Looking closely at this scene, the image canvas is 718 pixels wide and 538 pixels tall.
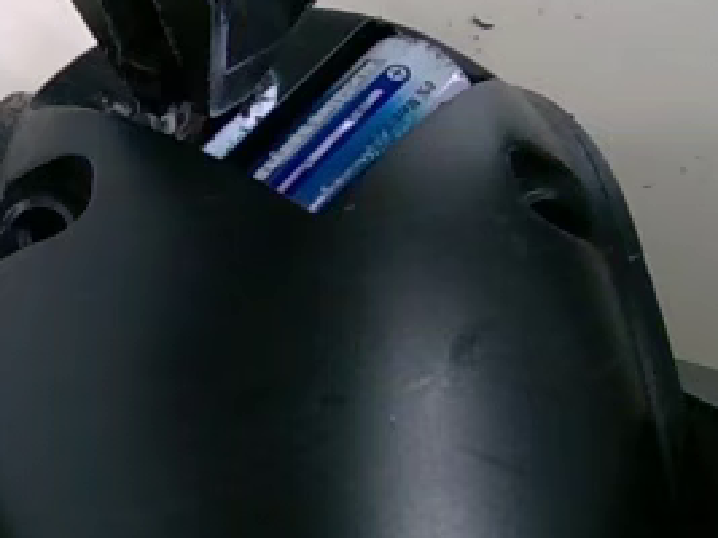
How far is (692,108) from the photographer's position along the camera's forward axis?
0.129m

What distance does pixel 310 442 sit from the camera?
7.8cm

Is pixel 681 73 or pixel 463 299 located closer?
pixel 463 299

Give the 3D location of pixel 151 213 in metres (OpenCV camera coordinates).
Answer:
(-0.017, -0.004, 0.084)

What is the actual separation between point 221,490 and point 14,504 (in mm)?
15

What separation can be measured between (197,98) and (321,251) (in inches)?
0.80

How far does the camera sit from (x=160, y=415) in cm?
7.6

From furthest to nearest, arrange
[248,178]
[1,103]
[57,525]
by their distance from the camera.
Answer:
[1,103]
[248,178]
[57,525]

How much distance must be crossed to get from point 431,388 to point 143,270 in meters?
0.024

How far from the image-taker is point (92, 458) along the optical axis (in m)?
0.073

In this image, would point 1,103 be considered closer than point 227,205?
No

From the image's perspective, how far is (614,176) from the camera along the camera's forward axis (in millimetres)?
122

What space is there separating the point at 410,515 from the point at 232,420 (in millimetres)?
14

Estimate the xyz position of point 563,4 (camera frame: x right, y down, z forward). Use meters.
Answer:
(0.025, -0.033, 0.137)

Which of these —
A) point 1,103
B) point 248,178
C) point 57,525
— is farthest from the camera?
point 1,103

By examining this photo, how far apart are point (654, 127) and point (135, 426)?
0.077m

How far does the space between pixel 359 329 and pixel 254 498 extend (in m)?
0.016

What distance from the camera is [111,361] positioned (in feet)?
0.252

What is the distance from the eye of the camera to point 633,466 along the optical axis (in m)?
0.081

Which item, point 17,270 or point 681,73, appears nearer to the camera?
point 17,270

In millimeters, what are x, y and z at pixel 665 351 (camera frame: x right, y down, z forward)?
(24, 7, 90)

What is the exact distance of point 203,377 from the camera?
78mm

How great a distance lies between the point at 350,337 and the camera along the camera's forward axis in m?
0.082
